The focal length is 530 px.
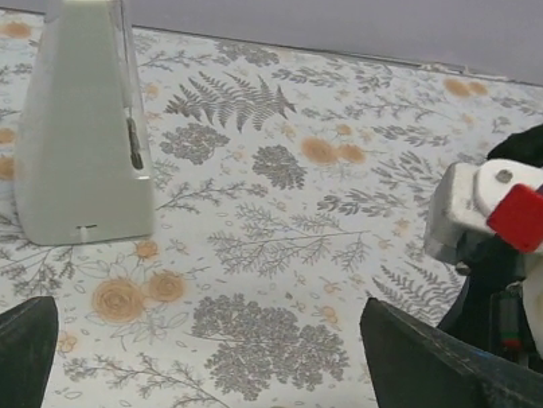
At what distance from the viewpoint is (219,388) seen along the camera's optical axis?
14.88 inches

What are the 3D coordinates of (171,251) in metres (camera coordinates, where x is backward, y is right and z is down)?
(-0.442, -0.085, 0.040)

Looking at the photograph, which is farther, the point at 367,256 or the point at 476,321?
the point at 367,256

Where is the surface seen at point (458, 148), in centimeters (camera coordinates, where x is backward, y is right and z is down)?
(-67.7, 22.7, -6.6)

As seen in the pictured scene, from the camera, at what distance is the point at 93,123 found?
345 mm

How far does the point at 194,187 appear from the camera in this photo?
496 millimetres

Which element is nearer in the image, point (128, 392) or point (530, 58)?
point (128, 392)

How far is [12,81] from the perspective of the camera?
1.673 feet

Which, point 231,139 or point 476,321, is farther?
point 231,139

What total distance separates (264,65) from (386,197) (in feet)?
0.738

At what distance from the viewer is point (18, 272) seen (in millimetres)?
382

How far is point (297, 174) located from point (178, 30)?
0.268m

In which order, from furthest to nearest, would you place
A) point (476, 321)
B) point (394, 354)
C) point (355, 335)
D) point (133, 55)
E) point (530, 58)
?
1. point (530, 58)
2. point (355, 335)
3. point (133, 55)
4. point (476, 321)
5. point (394, 354)

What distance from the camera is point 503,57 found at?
835mm

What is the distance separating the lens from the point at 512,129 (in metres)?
0.748

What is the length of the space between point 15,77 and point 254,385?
380 mm

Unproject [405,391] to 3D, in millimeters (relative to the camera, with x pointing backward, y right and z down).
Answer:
(-120, 30, 42)

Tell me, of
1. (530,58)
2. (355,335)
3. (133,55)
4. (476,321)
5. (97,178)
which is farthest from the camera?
(530,58)

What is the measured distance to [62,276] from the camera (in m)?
0.393

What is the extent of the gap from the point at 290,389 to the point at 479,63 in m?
0.631

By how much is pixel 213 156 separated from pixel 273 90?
0.476ft

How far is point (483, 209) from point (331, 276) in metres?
0.282

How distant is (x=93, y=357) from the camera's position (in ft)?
1.182
